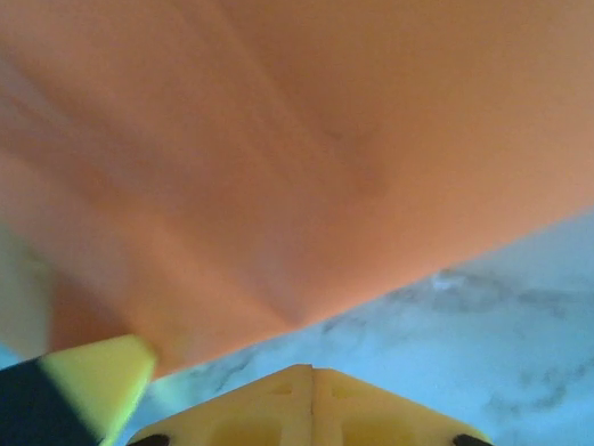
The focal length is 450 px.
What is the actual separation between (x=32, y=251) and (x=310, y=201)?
0.540 ft

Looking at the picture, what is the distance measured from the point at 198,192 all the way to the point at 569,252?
0.319 feet

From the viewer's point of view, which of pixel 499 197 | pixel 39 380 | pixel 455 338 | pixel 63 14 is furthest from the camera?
pixel 39 380

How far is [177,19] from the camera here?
0.111m

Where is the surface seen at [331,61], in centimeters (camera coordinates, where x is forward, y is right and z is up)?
(9.5, 0.7, 3.4)

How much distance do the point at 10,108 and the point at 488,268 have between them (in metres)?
0.174

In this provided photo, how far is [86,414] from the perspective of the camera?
0.503ft

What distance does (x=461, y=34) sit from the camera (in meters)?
0.079

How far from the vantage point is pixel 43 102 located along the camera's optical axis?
0.513ft

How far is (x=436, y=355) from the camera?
11.4 centimetres

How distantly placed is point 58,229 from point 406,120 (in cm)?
16.0

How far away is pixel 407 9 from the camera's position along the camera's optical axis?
3.24 inches

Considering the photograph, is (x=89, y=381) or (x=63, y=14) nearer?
(x=63, y=14)

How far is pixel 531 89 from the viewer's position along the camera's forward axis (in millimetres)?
77

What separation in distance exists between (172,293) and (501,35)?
13.5cm

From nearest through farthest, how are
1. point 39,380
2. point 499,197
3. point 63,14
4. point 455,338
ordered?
1. point 499,197
2. point 455,338
3. point 63,14
4. point 39,380

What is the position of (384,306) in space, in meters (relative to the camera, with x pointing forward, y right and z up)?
(0.116, 0.023, -0.022)

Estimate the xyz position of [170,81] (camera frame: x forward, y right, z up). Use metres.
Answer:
(0.121, -0.034, 0.038)

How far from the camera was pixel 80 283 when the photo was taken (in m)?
0.203

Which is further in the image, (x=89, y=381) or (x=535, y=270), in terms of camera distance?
(x=89, y=381)

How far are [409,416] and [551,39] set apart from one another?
0.066 meters

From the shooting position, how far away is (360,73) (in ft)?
0.303

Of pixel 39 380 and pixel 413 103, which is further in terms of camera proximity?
pixel 39 380
